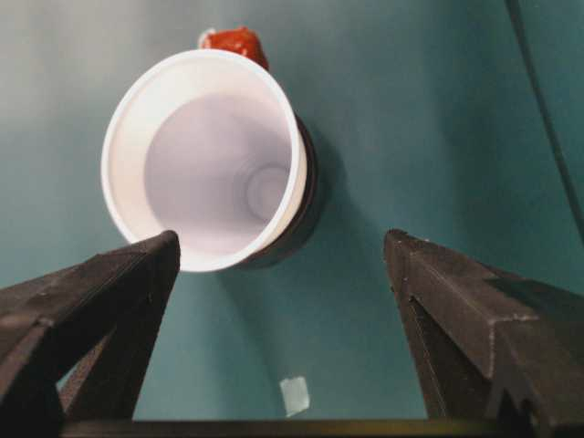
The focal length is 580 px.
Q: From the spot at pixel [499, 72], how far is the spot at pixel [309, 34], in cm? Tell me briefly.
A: That's roughly 10 centimetres.
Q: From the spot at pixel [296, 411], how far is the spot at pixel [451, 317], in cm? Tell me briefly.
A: That's roughly 21 centimetres.
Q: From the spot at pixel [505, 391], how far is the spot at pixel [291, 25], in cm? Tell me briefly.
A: That's roughly 28 centimetres.
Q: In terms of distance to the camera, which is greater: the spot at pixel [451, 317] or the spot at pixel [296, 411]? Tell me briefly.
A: I'd go with the spot at pixel [296, 411].
